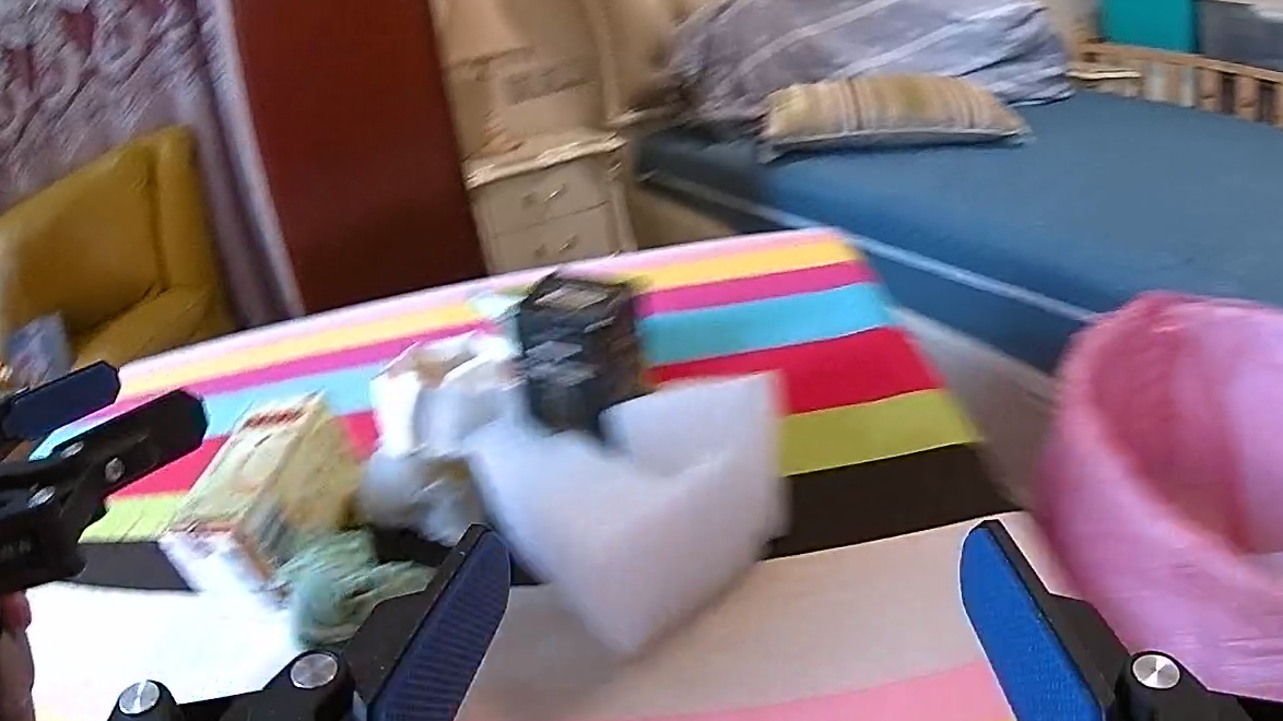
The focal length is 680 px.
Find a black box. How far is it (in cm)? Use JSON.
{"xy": [580, 355], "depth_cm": 23.0}
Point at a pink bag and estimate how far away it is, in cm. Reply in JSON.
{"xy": [1219, 434], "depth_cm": 32.1}
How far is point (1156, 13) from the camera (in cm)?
246.3
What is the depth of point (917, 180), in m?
1.109
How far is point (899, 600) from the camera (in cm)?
20.9
